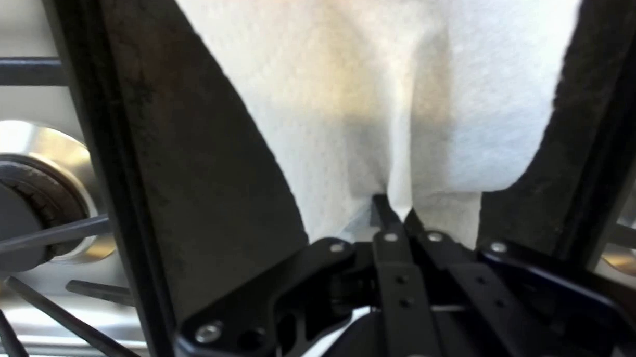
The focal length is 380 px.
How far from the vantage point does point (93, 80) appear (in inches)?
5.79

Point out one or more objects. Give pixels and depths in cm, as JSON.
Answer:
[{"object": "towel", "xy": [316, 91], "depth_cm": 14.2}]

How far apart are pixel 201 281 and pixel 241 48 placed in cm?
12.4

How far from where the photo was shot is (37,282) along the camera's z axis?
31.8 centimetres

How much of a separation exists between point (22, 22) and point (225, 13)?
0.626ft

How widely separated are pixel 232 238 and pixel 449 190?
0.336 ft

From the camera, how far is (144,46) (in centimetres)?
14.4

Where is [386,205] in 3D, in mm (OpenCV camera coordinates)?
(28, 11, 153)

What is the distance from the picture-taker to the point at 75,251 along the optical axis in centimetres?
30.3

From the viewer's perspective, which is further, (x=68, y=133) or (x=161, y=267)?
(x=68, y=133)

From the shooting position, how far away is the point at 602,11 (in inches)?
5.15

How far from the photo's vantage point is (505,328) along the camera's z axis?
0.08m

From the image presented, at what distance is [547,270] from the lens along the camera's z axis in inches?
4.22

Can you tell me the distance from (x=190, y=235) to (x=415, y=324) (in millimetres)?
134

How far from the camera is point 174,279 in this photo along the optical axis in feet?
0.66

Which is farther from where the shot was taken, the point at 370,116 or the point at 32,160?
the point at 32,160

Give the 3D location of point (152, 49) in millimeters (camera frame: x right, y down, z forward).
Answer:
(-62, -49, 144)
